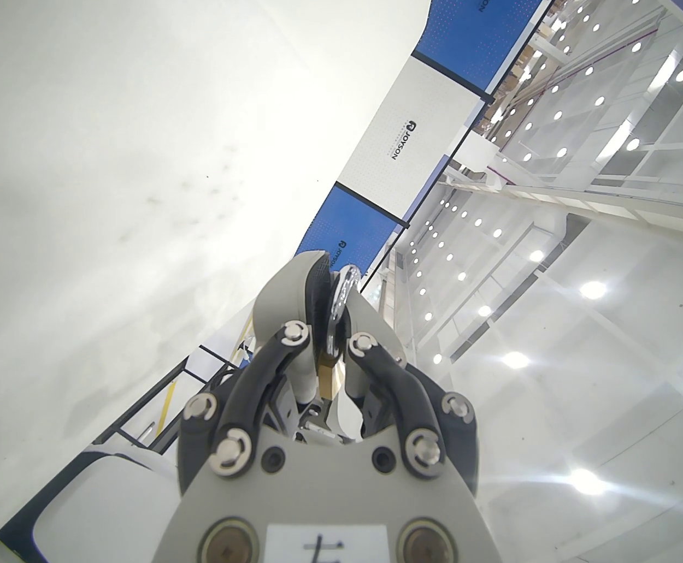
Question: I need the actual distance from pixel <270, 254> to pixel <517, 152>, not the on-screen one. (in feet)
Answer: 40.3

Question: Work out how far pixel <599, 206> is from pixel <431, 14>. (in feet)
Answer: 20.7

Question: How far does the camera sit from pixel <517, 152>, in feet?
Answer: 31.4

